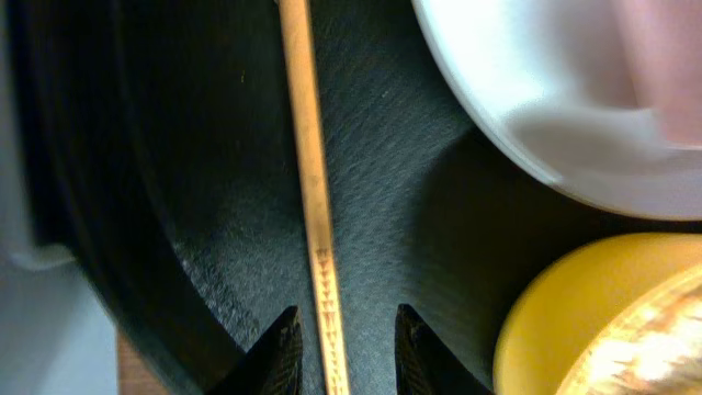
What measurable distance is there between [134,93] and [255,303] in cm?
7.6

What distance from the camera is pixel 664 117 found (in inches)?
4.65

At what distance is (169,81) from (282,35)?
36 millimetres

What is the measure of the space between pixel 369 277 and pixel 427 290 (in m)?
0.02

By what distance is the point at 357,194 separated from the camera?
0.385 ft

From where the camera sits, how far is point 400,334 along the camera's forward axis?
0.277 ft

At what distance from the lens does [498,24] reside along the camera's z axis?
10.8cm

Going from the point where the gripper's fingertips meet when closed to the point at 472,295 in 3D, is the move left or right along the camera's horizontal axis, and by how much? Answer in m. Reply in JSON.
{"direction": "right", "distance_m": 0.044}

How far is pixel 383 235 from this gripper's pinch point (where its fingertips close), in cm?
3.5

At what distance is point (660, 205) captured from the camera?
107mm

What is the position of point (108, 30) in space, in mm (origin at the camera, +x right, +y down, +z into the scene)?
(-69, -47, 99)

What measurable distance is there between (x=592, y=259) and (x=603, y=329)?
30 millimetres

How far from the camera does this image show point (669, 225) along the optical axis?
12.2 cm

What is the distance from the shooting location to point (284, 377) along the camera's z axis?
7.2cm

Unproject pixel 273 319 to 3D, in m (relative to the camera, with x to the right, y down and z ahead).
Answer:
(-0.027, 0.042, 0.123)

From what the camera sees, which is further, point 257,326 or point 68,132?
point 257,326

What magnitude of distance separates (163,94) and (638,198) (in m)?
0.15

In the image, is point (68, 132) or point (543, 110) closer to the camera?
point (68, 132)

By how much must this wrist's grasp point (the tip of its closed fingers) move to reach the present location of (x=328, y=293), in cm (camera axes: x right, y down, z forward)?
(-0.7, -0.1, 2.7)

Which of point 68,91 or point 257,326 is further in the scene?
point 257,326

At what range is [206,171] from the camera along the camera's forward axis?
0.367 feet

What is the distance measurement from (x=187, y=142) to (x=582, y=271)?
133mm

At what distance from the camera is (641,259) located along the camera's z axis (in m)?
0.10

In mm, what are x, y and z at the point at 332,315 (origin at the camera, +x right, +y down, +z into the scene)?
(-7, 41, 123)

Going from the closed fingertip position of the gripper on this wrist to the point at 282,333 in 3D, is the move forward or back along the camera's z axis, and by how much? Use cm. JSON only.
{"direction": "back", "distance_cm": 2.0}
